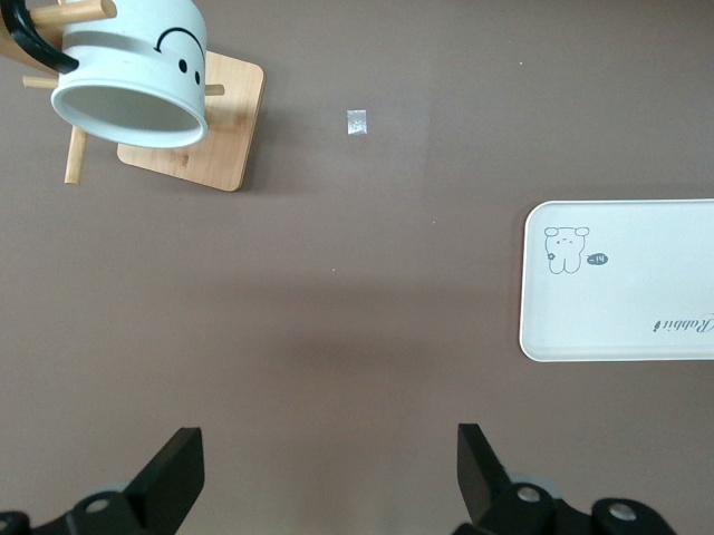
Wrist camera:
> How much distance separates the camera from the spot at (393, 210)?
Approximately 56.5 centimeters
> How much distance separates the camera from the spot at (434, 237)?
Approximately 57.1 centimeters
> How much distance separates the camera from the spot at (97, 172)?
Approximately 56.0 centimeters
> How much distance separates the camera from the spot at (273, 433)?
Approximately 61.9 centimeters
> How much distance separates the camera from the spot at (338, 182)?
Approximately 56.0 centimeters
